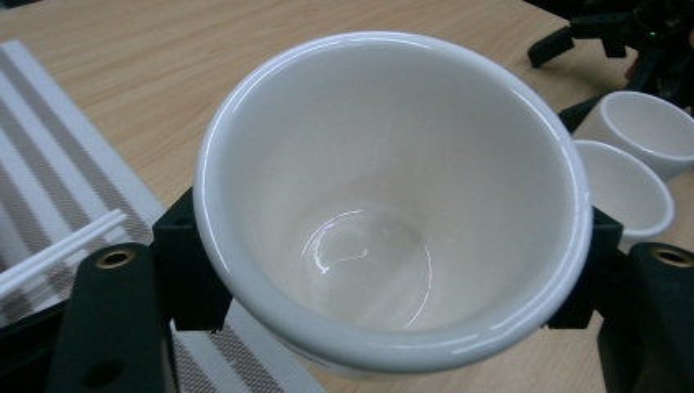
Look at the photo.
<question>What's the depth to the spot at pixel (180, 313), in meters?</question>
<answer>About 0.081 m.</answer>
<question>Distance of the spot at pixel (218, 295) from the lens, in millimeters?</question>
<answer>The spot at pixel (218, 295) sits about 81 mm away.</answer>
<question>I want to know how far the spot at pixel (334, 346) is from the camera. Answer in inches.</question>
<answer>Its depth is about 2.2 in.</answer>
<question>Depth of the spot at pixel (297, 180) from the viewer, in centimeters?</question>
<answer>I'd estimate 10.5 cm.</answer>
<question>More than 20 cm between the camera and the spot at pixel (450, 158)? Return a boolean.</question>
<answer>False</answer>
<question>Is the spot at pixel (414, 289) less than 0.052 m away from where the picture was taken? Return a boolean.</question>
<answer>False</answer>
